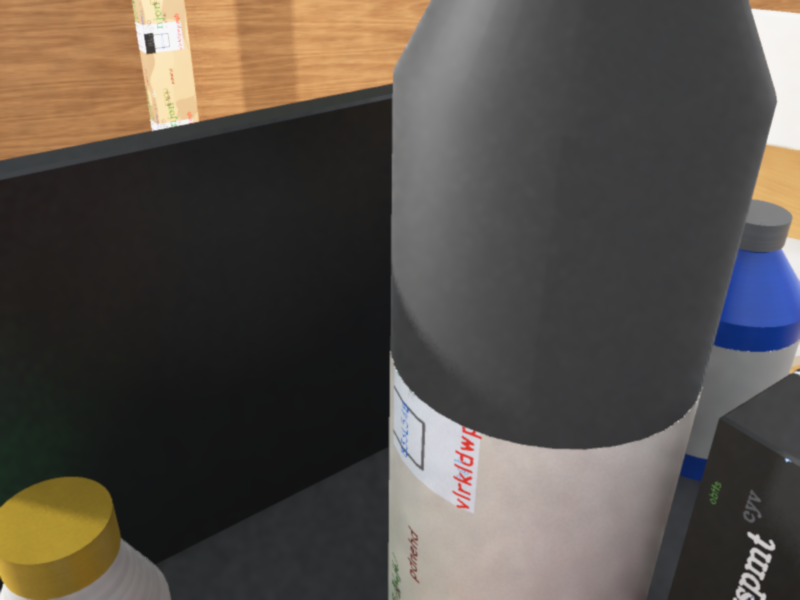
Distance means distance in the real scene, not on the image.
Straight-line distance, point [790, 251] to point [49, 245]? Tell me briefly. Estimated: 143.4cm.
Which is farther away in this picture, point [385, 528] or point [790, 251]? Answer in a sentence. It would be point [790, 251].
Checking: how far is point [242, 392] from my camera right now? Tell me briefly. About 30.7cm.
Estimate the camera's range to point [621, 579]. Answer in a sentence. It's about 21.9cm away.
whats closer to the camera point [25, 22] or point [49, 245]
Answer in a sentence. Point [49, 245] is nearer.
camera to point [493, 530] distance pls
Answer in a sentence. It's roughly 20.5cm from the lens.
